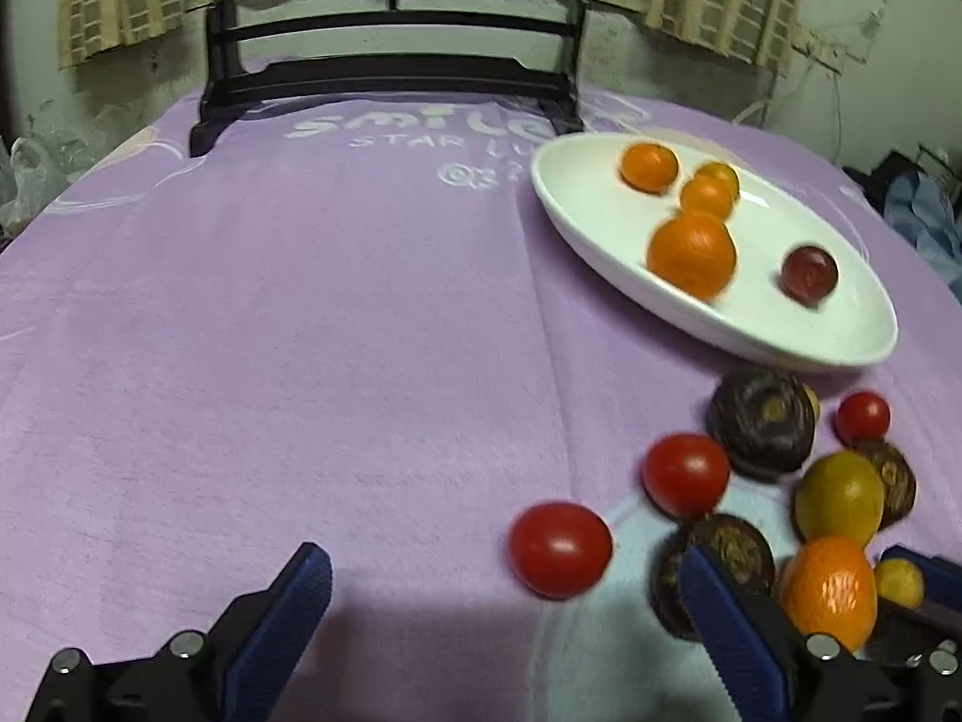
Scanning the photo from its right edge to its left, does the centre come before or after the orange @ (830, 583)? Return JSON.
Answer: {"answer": "after"}
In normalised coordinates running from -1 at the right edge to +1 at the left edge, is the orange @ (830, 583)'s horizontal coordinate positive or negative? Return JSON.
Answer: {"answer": "negative"}
